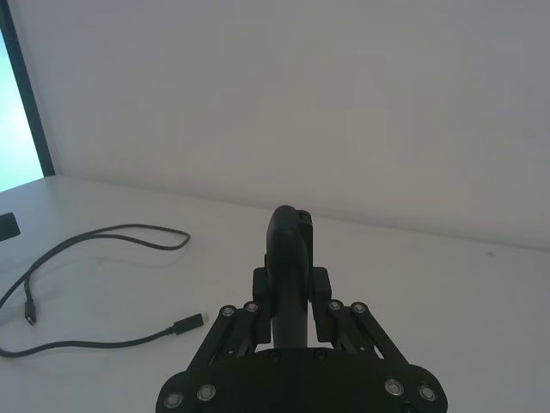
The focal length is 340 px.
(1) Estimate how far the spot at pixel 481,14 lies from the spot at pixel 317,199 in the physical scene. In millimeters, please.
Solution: 365 millimeters
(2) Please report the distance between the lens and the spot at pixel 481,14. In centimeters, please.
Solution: 42.6 centimeters
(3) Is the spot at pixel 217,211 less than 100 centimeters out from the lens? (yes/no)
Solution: Yes
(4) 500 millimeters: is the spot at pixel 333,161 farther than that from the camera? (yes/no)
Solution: Yes
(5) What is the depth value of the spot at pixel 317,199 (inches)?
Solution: 25.4 inches
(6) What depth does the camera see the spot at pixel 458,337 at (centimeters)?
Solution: 36.6 centimeters
